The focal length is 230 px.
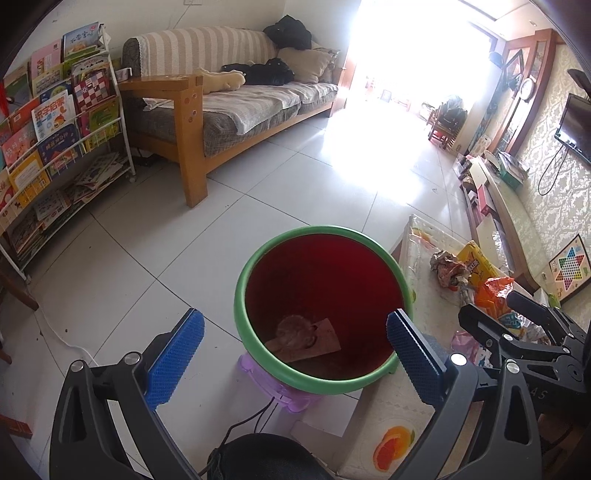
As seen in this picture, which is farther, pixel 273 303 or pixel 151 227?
pixel 151 227

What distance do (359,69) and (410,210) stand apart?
7.634 ft

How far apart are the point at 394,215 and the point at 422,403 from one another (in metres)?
1.15

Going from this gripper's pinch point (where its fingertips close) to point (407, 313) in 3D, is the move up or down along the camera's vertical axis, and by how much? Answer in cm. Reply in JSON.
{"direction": "down", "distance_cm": 5.5}

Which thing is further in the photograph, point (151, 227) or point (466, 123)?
point (466, 123)

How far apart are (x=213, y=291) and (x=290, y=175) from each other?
2.623 ft

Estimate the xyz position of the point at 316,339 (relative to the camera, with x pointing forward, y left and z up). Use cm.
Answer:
(43.5, -4.2, -18.4)

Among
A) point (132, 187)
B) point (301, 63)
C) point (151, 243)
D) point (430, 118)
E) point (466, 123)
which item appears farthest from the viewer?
point (430, 118)

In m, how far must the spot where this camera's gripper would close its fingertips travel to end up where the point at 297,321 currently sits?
0.33

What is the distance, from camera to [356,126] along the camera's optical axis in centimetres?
210.1

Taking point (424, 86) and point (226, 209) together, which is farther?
point (424, 86)

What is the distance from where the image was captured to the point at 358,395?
60.8 cm

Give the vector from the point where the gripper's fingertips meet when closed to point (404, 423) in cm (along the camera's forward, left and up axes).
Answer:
(7.9, -14.5, -19.8)

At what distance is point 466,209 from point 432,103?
11.230 feet

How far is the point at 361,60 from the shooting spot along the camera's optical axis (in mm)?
2122

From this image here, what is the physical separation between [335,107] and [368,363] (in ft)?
8.48

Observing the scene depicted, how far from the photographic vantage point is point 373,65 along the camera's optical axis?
2.76 metres

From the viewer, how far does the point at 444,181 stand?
177.3cm

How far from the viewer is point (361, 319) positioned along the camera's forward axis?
40.2cm

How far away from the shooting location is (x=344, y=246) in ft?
1.20

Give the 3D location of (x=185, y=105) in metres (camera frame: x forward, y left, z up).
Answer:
(0.616, 0.388, 0.508)

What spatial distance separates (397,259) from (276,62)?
1553 mm

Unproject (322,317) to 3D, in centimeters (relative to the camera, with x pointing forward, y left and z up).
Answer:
(46.9, -5.7, -14.8)

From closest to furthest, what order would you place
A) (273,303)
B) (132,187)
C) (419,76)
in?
(273,303) → (132,187) → (419,76)

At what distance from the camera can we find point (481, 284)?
36.6 centimetres

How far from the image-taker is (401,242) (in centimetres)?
50.5

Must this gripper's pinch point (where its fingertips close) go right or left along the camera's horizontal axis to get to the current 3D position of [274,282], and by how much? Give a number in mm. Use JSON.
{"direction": "left", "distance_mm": 37}
